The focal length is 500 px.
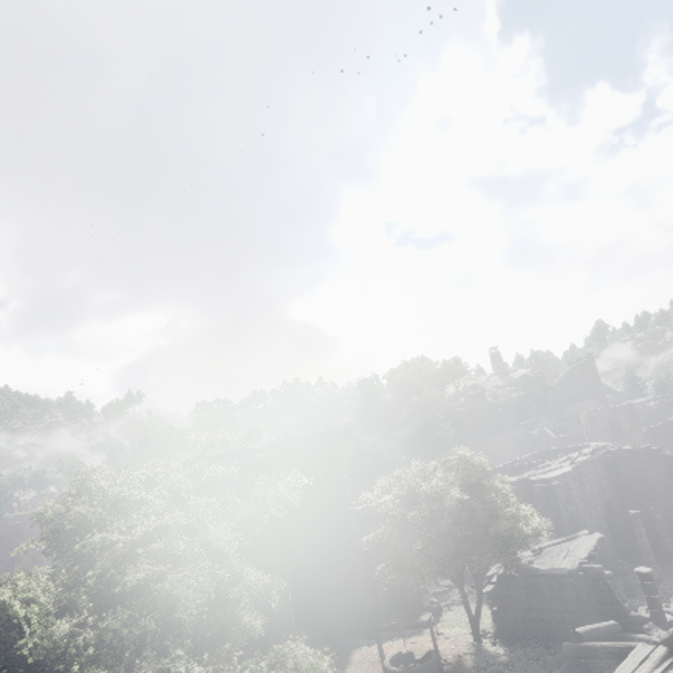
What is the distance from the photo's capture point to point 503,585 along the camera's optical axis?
1971 cm

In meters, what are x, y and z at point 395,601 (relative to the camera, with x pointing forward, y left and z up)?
(29.42, -3.60, -16.49)

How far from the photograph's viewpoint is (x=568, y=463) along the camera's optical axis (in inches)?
1273

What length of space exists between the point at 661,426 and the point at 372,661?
238 feet

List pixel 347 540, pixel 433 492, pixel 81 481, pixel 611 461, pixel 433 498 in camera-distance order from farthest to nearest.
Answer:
1. pixel 611 461
2. pixel 347 540
3. pixel 433 492
4. pixel 433 498
5. pixel 81 481

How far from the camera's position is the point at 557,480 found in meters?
29.0

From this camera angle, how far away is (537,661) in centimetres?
1704

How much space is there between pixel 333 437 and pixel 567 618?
42.7ft

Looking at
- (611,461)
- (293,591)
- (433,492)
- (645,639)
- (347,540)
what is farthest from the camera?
(611,461)

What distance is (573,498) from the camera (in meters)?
29.7

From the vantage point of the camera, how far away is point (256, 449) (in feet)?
95.5

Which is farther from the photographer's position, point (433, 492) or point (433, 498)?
point (433, 492)

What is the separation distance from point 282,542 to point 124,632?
15.6 meters

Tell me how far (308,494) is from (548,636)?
11.6 meters

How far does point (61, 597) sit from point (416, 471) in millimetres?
13363

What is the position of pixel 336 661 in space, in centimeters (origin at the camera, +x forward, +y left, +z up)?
(1912, 0, -1323)

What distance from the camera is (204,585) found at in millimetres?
7294

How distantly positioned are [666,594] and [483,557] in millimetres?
14062

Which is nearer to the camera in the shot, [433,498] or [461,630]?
[433,498]

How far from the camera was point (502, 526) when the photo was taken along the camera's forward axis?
17.7 meters

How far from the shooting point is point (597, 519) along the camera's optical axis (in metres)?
31.2

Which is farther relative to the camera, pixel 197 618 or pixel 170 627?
pixel 197 618

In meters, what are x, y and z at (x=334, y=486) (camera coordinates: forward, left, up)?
(25.09, 0.09, -7.97)
